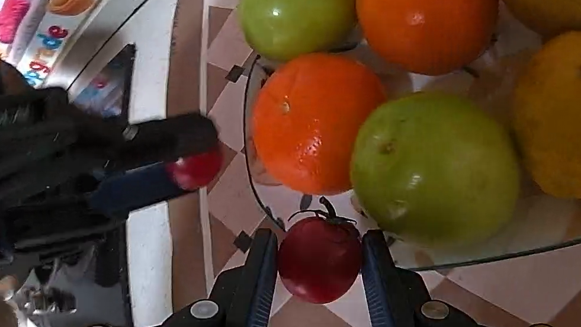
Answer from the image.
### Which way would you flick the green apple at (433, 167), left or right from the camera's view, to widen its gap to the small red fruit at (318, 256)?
Right

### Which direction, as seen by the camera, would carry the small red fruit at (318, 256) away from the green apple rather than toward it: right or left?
Left

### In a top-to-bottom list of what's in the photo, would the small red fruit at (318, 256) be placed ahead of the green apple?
No

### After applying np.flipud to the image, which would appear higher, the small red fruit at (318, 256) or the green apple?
The small red fruit

